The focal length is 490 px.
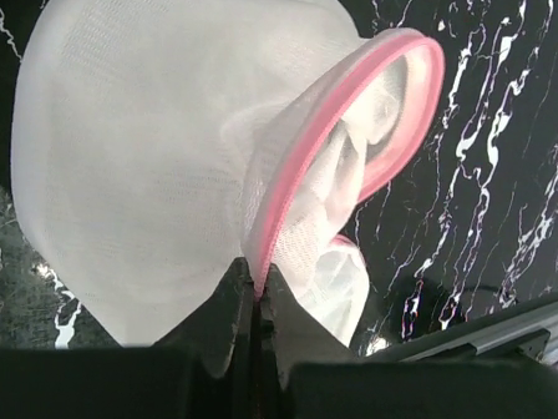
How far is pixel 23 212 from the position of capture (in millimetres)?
192

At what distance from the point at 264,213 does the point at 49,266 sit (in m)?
0.138

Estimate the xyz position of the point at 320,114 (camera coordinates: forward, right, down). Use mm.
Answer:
(129, 11, -25)

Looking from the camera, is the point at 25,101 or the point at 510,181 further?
the point at 510,181

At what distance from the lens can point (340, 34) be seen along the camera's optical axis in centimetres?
20.8

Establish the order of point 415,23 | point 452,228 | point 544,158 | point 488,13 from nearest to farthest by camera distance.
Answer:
1. point 415,23
2. point 488,13
3. point 452,228
4. point 544,158

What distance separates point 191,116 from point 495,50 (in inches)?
10.26

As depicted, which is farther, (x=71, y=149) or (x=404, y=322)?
(x=404, y=322)

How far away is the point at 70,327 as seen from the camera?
9.16 inches

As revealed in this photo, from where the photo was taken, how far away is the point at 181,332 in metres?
0.090

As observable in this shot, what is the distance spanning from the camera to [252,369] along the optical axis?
9.5 centimetres

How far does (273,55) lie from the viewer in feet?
0.651

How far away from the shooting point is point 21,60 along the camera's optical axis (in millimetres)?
179

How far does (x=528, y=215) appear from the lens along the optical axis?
0.486 metres

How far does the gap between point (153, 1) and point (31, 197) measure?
0.090m

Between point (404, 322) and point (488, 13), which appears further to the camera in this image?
point (404, 322)

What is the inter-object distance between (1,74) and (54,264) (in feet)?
0.252

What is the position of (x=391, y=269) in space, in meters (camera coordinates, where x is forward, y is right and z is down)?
(0.378, 0.087, 0.047)

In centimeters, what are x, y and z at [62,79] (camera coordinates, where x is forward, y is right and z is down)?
(18.0, -8.1, -4.9)

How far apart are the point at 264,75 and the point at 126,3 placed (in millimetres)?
60

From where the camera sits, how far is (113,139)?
18.9 cm

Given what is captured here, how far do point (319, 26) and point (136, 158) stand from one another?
0.093 meters

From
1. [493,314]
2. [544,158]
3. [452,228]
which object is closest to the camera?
[452,228]
